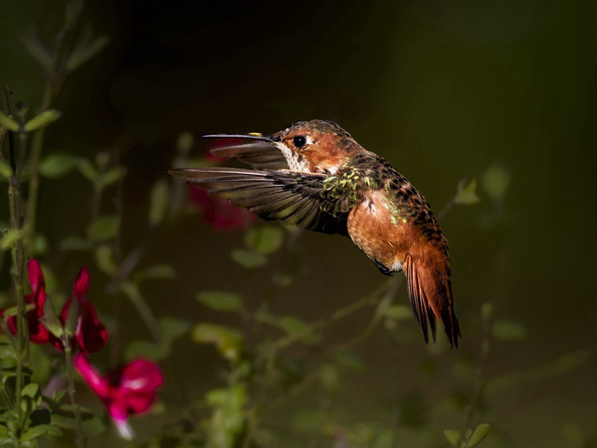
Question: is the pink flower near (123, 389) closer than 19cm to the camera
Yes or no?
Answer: no

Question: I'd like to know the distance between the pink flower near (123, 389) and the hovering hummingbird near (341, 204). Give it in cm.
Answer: Around 8.7cm, point to point.

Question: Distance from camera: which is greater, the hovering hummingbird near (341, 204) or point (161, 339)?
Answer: Point (161, 339) is further away.

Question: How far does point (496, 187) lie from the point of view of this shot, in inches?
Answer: 12.5in.

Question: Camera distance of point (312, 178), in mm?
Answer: The camera is 237mm from point (312, 178).

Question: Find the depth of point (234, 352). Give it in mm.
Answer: 326mm from the camera.

